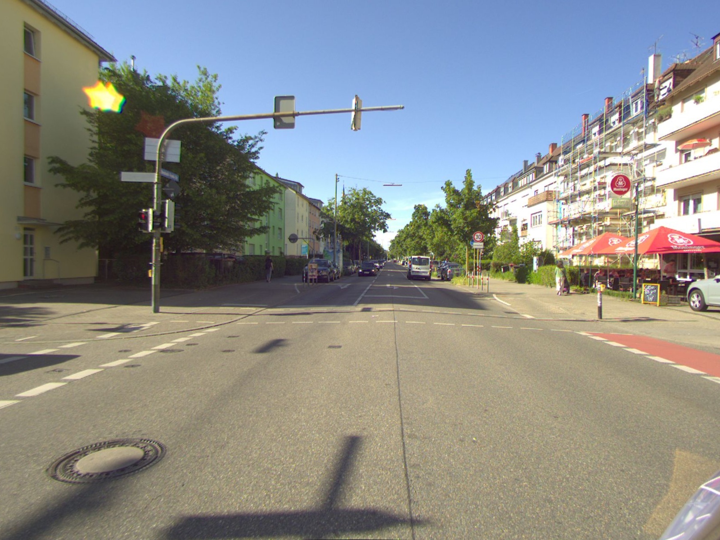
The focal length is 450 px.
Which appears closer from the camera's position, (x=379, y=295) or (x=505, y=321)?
(x=505, y=321)

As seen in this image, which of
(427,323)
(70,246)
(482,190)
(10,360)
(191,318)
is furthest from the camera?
(482,190)

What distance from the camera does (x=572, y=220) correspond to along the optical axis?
35198 millimetres

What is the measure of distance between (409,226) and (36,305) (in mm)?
60418

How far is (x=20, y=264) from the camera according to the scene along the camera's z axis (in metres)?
19.1

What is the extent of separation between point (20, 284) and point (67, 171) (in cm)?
507

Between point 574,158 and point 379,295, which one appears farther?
point 574,158

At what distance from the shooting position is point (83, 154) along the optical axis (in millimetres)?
22851

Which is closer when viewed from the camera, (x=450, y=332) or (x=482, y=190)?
(x=450, y=332)

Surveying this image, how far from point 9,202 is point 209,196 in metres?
8.30

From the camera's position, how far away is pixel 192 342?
8.22 meters

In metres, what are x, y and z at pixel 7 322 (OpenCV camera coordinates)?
(-8.40, 1.21, 10.61)

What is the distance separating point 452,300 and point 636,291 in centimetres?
773

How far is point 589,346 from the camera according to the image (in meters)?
8.20

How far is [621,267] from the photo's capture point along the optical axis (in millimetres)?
27673

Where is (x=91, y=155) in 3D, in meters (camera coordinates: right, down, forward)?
(-11.73, -4.80, 19.32)

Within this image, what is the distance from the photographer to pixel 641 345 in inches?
334

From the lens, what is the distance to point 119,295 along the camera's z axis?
1677 centimetres

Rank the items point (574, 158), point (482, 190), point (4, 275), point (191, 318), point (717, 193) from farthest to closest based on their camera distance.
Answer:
1. point (574, 158)
2. point (482, 190)
3. point (717, 193)
4. point (4, 275)
5. point (191, 318)

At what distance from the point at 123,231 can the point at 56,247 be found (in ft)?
14.9

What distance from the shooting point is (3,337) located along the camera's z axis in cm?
892

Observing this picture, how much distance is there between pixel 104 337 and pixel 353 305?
297 inches

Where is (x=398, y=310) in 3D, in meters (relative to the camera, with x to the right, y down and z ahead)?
(1.11, 1.13, 13.06)
